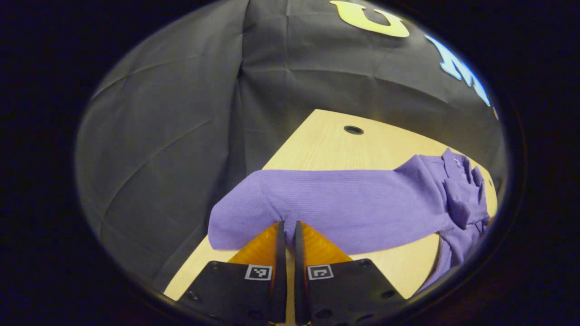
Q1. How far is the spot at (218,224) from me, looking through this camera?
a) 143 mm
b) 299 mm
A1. a

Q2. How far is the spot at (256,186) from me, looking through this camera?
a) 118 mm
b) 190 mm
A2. b

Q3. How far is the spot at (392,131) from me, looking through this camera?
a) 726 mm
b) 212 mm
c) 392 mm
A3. c

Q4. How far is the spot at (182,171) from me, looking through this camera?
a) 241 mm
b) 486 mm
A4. b

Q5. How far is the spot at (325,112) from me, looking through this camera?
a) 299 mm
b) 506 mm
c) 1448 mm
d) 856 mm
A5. b

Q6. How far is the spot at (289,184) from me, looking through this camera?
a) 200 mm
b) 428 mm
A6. a

